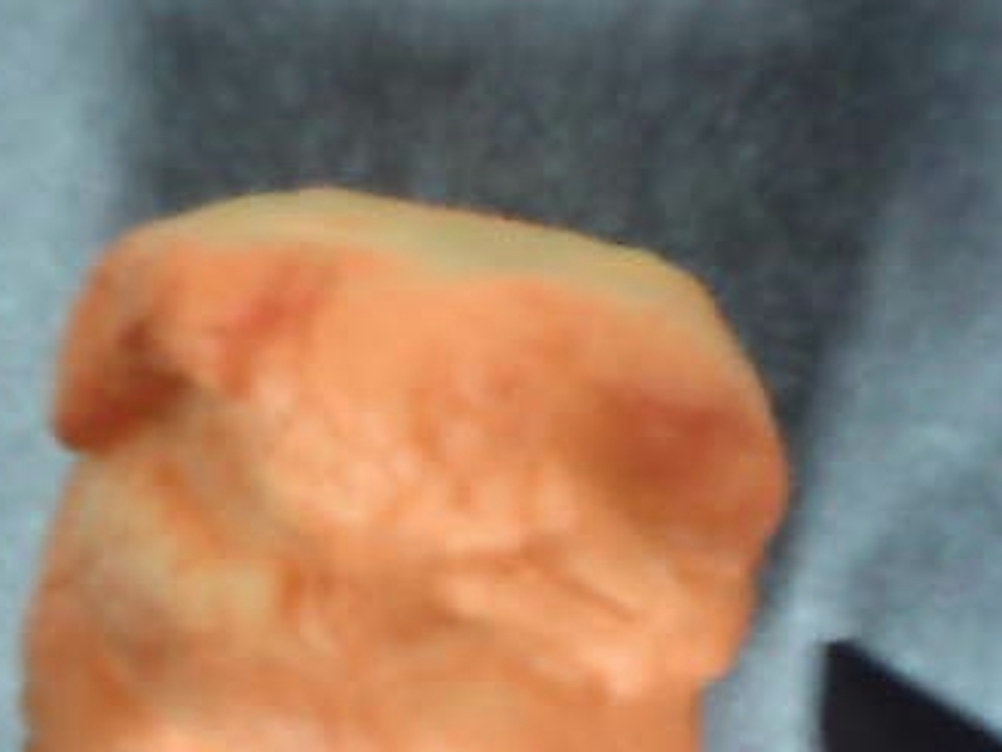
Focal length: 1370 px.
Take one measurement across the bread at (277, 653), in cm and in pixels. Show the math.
Real span ≈ 4.9 cm
Endpoints: (25, 632), (704, 690)
Apparent span = √((704 − 25)² + (690 − 632)²) = 681 px
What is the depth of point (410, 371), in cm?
8.7
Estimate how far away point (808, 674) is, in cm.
13.4
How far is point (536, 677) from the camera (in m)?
0.09
